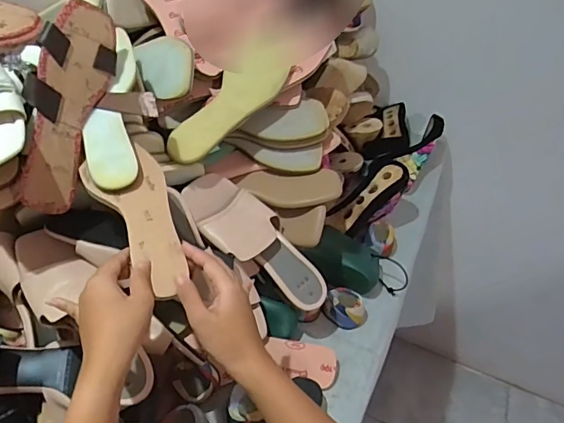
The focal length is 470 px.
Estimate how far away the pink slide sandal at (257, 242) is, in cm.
66.1
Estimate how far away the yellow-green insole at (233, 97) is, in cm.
64.5
